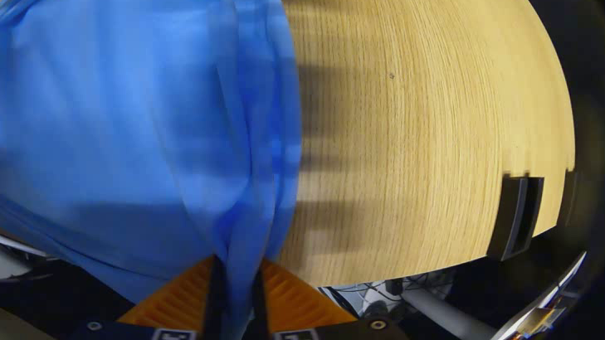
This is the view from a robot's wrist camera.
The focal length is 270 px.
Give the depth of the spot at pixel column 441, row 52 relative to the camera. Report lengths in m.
0.148 metres
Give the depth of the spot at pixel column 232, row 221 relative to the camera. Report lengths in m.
0.122 metres
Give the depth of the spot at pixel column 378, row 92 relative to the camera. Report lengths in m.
0.137 metres
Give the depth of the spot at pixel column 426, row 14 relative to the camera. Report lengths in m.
0.148 metres
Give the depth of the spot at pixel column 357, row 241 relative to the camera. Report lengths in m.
0.137 metres
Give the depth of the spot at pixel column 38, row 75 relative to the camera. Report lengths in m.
0.094 metres
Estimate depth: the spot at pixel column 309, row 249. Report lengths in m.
0.132 metres
